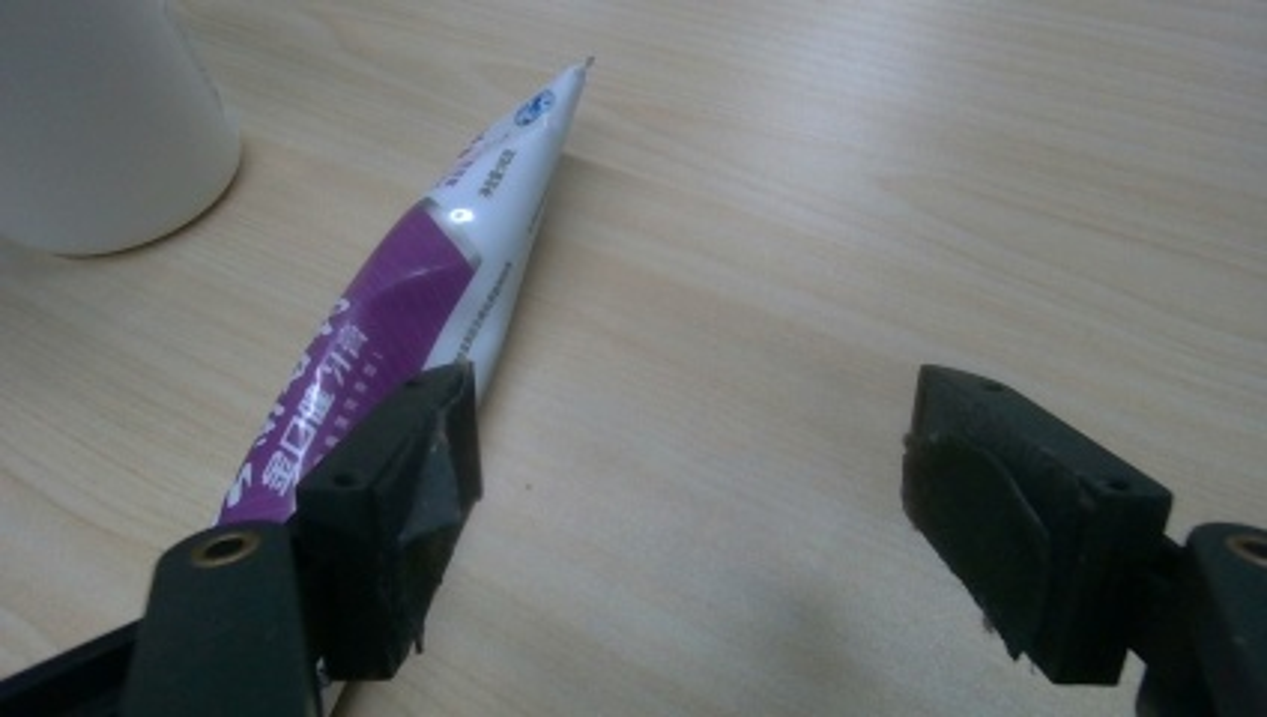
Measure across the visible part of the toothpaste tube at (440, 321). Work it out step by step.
Physical size ~ 3.6 cm
Endpoints: (365, 264), (494, 361)
Size in pixels = sqrt((494 - 365)**2 + (361 - 264)**2) = 161 px
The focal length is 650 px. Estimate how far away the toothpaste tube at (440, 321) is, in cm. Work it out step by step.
Distance from the camera = focal length * physical size / size in pixels = 650 * 3.6 / 161 = 14.5 cm
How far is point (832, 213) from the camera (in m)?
0.192
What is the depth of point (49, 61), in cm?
14.6
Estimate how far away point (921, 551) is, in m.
0.136
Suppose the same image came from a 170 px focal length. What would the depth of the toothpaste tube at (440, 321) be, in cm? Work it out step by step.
Distance from the camera = focal length * physical size / size in pixels = 170 * 3.6 / 161 = 3.8 cm
